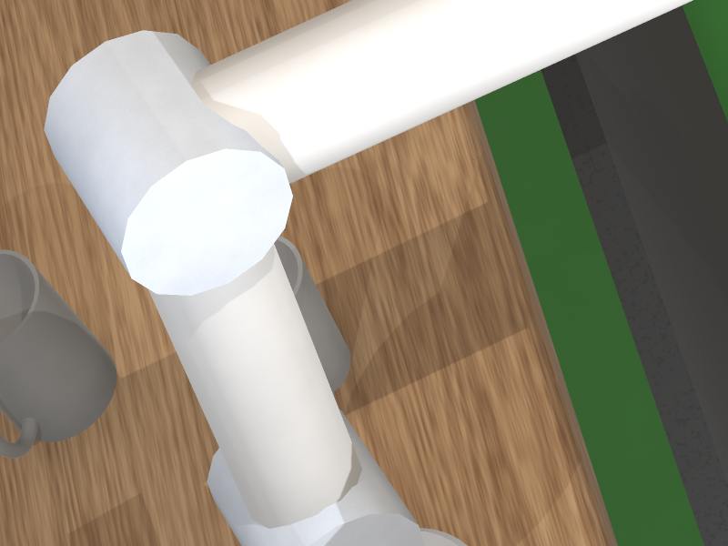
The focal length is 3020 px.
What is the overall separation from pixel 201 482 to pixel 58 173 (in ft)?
0.962

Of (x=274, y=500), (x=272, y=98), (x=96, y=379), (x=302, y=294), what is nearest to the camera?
(x=272, y=98)

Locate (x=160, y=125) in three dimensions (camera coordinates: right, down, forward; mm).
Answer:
(-92, -67, 1365)

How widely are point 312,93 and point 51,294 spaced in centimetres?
53.8

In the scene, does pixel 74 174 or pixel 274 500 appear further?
pixel 274 500

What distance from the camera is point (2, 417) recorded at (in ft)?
6.436

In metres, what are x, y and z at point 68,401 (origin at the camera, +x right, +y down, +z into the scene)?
(-0.187, 0.081, 1.906)

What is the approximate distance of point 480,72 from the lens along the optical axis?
4.530 feet

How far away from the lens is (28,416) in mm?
1909

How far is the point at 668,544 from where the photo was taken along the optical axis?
9.067 ft

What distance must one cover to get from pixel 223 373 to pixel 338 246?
0.459 metres

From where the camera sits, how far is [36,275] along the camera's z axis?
1.865 m

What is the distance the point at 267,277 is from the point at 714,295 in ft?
1.522

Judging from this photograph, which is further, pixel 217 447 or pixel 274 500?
pixel 217 447

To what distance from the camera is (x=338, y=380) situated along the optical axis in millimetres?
1867

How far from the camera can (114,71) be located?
1394mm

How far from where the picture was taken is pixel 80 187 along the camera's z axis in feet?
4.580

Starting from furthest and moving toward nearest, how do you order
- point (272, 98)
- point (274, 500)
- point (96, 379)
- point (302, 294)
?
point (96, 379) > point (302, 294) > point (274, 500) > point (272, 98)

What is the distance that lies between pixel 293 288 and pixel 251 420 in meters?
0.354

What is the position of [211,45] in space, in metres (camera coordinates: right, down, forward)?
(-0.105, -0.156, 2.069)

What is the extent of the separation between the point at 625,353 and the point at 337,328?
106.9 centimetres

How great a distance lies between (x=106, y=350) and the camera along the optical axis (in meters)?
1.944

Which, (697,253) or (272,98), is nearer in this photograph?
(272,98)
